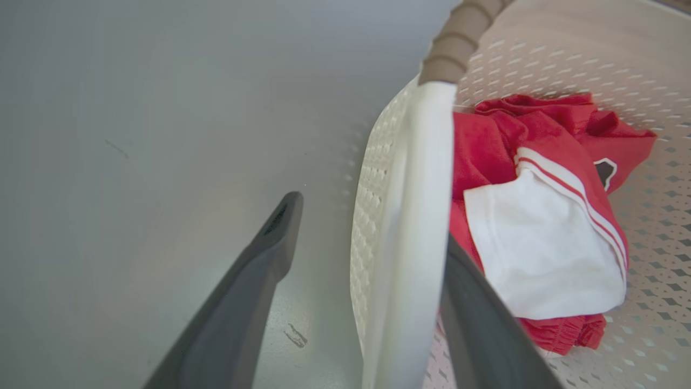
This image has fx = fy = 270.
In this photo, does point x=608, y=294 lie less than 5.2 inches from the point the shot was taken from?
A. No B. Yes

A

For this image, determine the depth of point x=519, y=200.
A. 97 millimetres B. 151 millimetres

B

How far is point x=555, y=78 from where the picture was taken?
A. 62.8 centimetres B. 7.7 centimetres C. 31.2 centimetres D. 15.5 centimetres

D

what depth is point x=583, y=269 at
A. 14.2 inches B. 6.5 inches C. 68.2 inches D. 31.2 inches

B

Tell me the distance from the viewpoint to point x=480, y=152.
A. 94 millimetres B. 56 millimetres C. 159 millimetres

C

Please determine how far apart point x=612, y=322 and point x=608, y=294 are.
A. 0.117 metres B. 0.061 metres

B

